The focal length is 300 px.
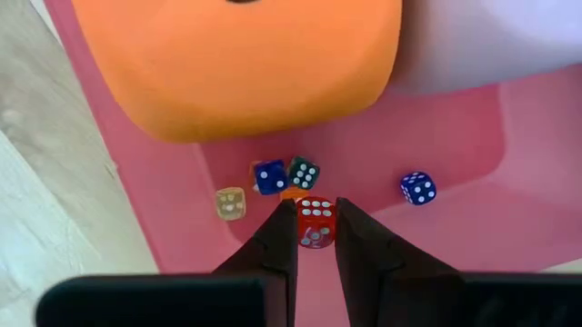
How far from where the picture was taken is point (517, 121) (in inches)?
6.60

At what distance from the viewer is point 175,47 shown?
0.065 meters

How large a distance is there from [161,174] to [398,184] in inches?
5.03

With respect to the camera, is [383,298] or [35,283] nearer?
[383,298]

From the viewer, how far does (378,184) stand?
0.548 feet

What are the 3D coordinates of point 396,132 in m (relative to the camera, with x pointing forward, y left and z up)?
(0.163, -0.059, 0.017)

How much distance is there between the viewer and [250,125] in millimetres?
75

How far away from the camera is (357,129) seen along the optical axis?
0.161 metres

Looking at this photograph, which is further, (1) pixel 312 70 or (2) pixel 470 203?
(2) pixel 470 203

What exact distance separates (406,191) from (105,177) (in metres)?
0.155

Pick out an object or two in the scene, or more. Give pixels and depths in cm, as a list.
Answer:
- tray floor (436,237): 17.5 cm
- orange soft die (237,64): 6.6 cm
- small red die (316,216): 9.9 cm

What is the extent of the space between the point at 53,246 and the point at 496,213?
0.246 metres

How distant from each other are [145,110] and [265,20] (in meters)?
0.037

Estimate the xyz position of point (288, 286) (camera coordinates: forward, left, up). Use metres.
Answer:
(0.062, 0.000, -0.026)

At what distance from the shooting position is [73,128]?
140 mm

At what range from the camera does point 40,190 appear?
0.472 ft

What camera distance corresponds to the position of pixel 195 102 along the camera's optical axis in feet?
0.230

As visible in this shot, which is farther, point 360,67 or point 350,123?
point 350,123
